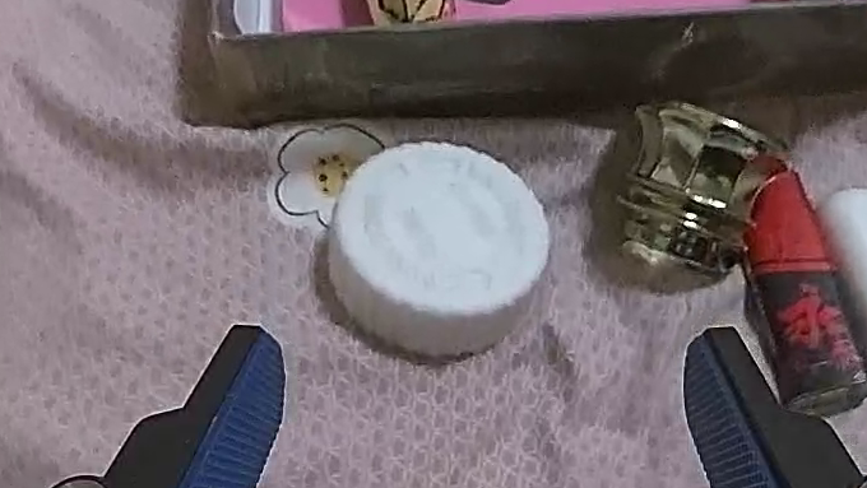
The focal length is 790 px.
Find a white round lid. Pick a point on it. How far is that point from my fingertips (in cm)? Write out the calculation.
Where the fingertips would meet: at (490, 341), depth ≈ 13.1 cm
White round lid: at (441, 250), depth ≈ 17.2 cm
Ahead = object depth − fingertip depth = 17.2 − 13.1 = 4.1 cm
Right of the fingertips ≈ -1.1 cm
Down from the fingertips ≈ -1.0 cm
Total distance = √(ahead² + right² + down²) = √(4.1² + (-1.1)² + (-1.0)²) = 4.4 cm
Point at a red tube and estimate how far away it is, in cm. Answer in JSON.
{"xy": [803, 302], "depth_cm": 18.2}
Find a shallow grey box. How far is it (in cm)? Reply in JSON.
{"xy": [631, 57], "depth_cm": 19.9}
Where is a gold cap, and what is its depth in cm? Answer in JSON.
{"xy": [690, 185], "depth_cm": 18.3}
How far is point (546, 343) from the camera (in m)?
0.176
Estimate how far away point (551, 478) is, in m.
0.157
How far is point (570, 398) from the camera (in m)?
0.169
